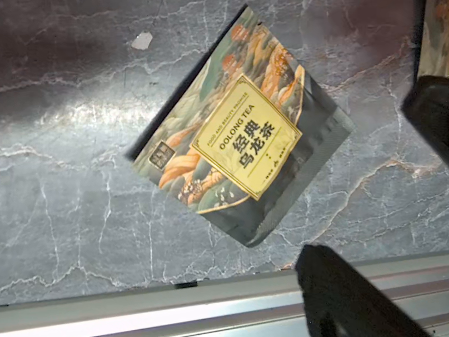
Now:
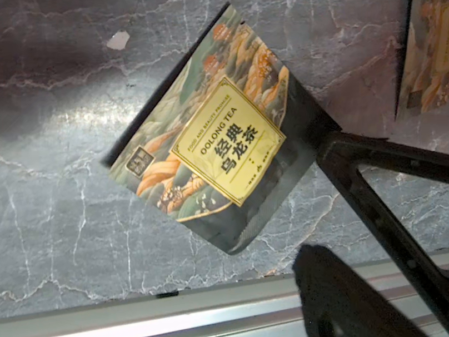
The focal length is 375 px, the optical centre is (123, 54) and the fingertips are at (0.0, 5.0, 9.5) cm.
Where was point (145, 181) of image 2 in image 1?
[167, 174]
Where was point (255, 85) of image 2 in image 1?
[272, 83]
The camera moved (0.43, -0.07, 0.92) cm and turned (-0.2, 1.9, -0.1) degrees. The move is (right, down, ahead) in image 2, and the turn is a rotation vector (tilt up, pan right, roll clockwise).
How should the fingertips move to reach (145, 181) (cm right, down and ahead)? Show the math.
Same point in image 1: (167, 174)
Lens distortion: small
Corrected for the turn = (167, 174) rotated by (0.2, -1.9, 0.1) degrees = (154, 172)
Parallax in x = 154 - 145 = 9 px, too small to triangulate
Depth by eye ≈ 15.5 cm
Right of the camera ≈ 0.9 cm
Down from the camera ≈ 4.9 cm
Offset = (right, down, depth) - fingertips = (0.9, 4.9, 15.5) - (0.0, 5.0, 9.5) = (0.9, -0.1, 6.0) cm
Would closing now pinch that exact spot? no
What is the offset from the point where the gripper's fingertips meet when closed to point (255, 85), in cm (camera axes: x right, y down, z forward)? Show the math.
Same point in image 1: (272, 83)
Lens distortion: small
Corrected for the turn = (272, 83) rotated by (0.2, -1.9, 0.1) degrees = (258, 82)
Parallax in x = 258 - 255 = 3 px, too small to triangulate
Depth by eye ≈ 16.2 cm
Right of the camera = (x - centre x) × depth / focal length = (255 - 123) × 16.2 / 375 = 5.7 cm
Down from the camera = (y - centre y) × depth / focal length = (85 - 54) × 16.2 / 375 = 1.3 cm
Offset = (right, down, depth) - fingertips = (5.7, 1.3, 16.2) - (0.0, 5.0, 9.5) = (5.7, -3.7, 6.7) cm
Would closing now pinch that exact spot? no
